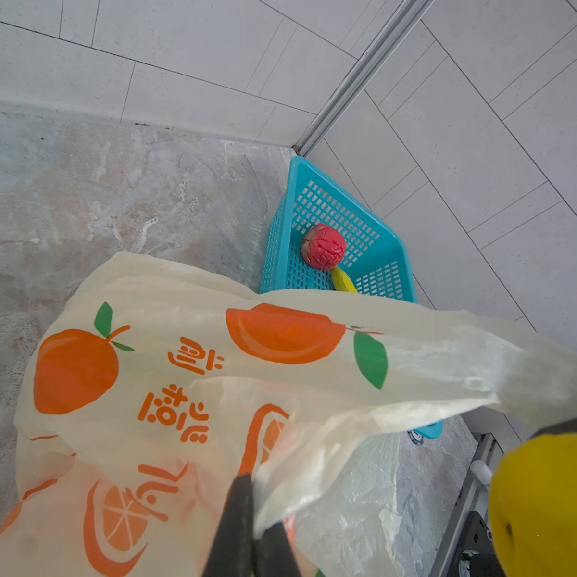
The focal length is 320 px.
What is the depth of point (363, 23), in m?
0.586
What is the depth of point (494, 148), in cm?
57.2
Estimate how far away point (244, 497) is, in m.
0.082
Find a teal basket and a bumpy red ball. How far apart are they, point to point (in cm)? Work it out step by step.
Teal basket: at (316, 201), depth ≈ 56.7 cm
Bumpy red ball: at (323, 249), depth ≈ 56.6 cm
Gap across the image ≈ 8.1 cm
Depth gap = 56.7 - 56.6 = 0.1 cm
Distance = sqrt(gap across the image^2 + depth gap^2) = sqrt(8.1^2 + 0.1^2) = 8.1 cm
